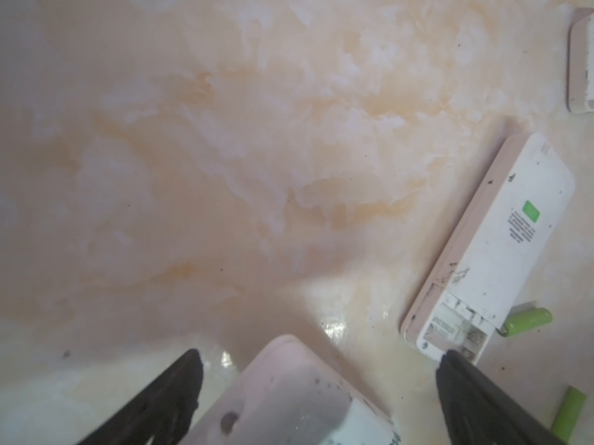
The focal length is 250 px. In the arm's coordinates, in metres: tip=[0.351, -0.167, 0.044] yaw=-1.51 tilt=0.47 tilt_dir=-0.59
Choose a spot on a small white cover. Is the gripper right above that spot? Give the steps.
Small white cover: at (590, 61)
Where the gripper would land: (296, 319)
Offset right in the image ≈ 0.192 m
Offset up in the image ≈ 0.141 m
Image right, in the arm's axes = (cos(yaw), sin(yaw)) = (cos(-1.51), sin(-1.51)) = (0.061, -0.998)
Image up, in the arm's axes = (-sin(yaw), cos(yaw)) = (0.998, 0.061)
Move = offset right × image right + offset up × image up = 0.192 × (0.061, -0.998) + 0.141 × (0.998, 0.061) = (0.152, -0.183) m
Target = tip + move = (0.351, -0.167) + (0.152, -0.183) = (0.503, -0.350) m
Distance to move = √(0.152² + (-0.183)²) = 0.238 m
Lined up (within 0.02 m)? 0.238 ≥ 0.02, so no
